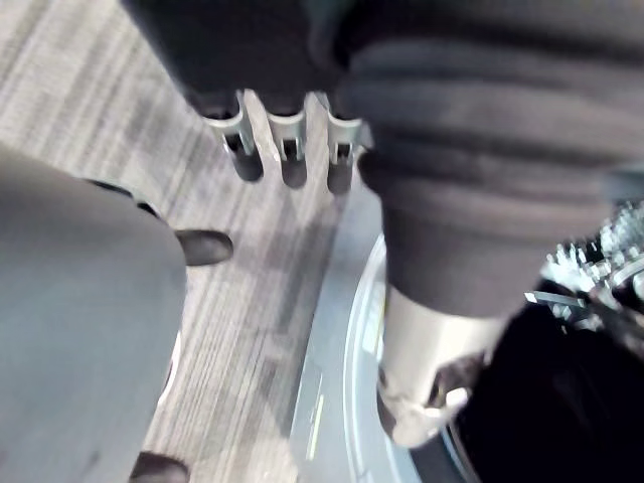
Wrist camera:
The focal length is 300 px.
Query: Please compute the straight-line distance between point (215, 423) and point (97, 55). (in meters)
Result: 0.662 meters.
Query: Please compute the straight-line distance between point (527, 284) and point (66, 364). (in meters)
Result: 0.139 meters.
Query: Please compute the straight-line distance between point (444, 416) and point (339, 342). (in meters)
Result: 0.355 meters.
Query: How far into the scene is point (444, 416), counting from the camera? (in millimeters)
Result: 89 millimeters.
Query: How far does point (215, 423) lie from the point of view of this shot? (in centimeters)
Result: 54.0 centimeters.
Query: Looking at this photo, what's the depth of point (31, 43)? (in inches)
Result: 19.1 inches.
